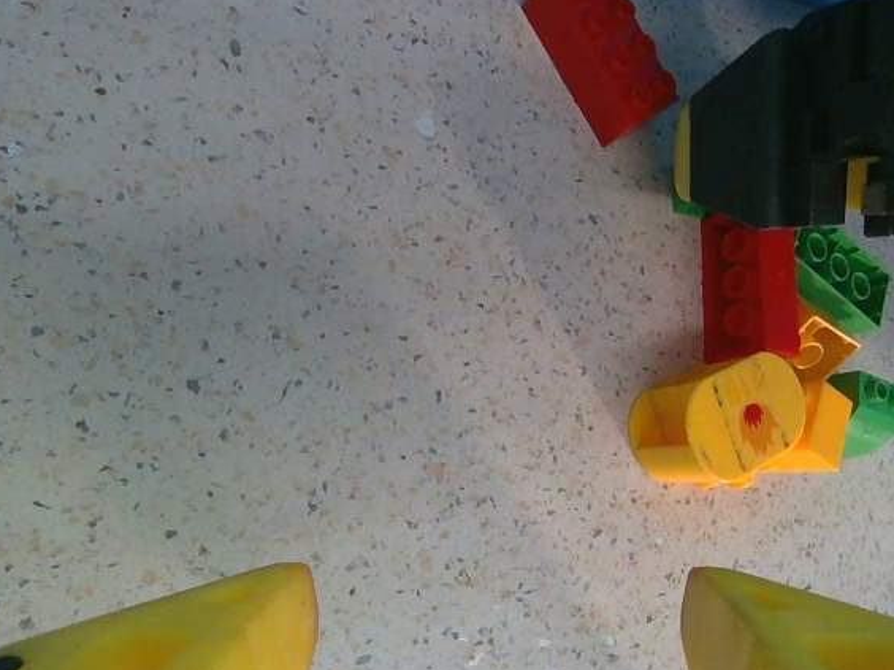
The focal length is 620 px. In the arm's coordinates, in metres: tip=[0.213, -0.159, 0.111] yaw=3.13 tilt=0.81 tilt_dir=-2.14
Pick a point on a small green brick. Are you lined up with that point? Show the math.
Small green brick: pixel (882, 404)
Where the gripper would land if lowered vertically: (334, 545)
Error right in the picture ≈ 0.223 m
Error up in the picture ≈ 0.053 m
Picture right, in the arm's axes = (cos(yaw), sin(yaw)) = (cos(3.13), sin(3.13)) = (-1.000, 0.012)
Picture up, in the arm's axes = (-sin(yaw), cos(yaw)) = (-0.012, -1.000)
Move = error right × picture right + error up × picture up = 0.223 × (-1.000, 0.012) + 0.053 × (-0.012, -1.000) = (-0.224, -0.050) m
New position = tip + move = (0.213, -0.159) + (-0.224, -0.050) = (-0.011, -0.209) m
Distance to move = √((-0.224)² + (-0.050)²) = 0.230 m
Lined up (within 0.02 m)? 0.230 ≥ 0.02, so no
